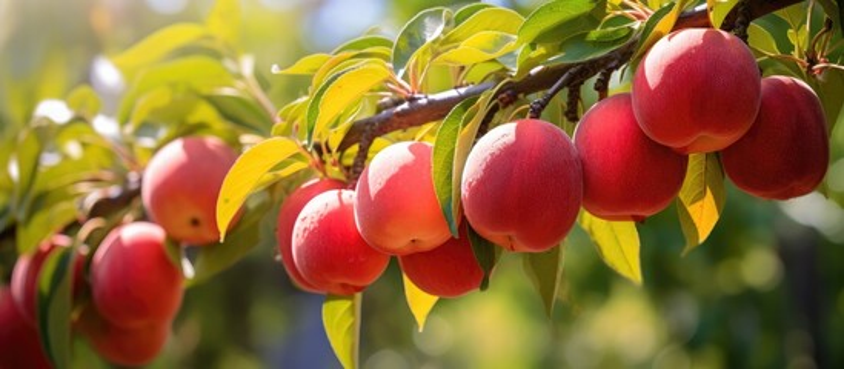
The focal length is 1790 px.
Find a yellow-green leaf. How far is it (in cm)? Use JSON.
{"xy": [249, 176], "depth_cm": 98.8}
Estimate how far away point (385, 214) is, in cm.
89.8
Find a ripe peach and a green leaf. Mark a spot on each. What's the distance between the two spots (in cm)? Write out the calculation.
Ripe peach: pixel (523, 185), depth ≈ 86.0 cm
Green leaf: pixel (448, 160), depth ≈ 89.2 cm
Gap in the image plane ≈ 3.8 cm
Depth gap = 89.2 − 86.0 = 3.2 cm
Straight-line distance = √(gap in the image plane² + depth gap²) = √(3.8² + 3.2²) = 5.0 cm
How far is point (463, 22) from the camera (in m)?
0.98
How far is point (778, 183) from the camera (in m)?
0.87
